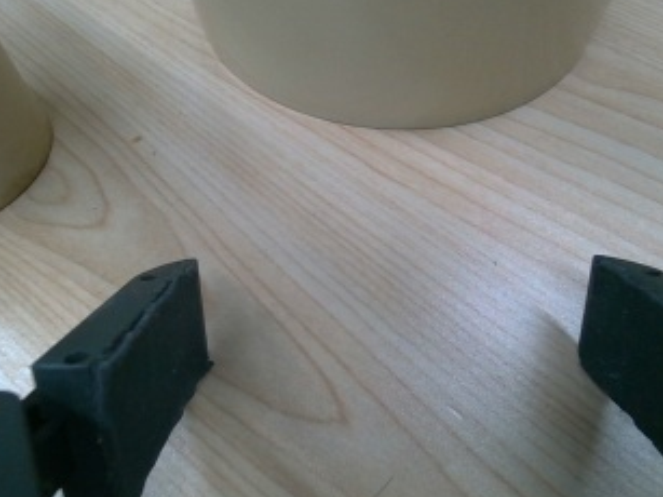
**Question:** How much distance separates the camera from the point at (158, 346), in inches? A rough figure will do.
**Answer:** 3 in

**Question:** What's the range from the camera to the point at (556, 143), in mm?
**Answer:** 127 mm

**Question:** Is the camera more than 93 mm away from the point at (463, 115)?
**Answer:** Yes

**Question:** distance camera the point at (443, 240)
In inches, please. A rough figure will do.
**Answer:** 4 in

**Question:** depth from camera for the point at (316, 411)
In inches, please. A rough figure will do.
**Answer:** 4 in

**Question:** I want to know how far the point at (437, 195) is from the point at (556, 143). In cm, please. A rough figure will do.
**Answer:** 4 cm

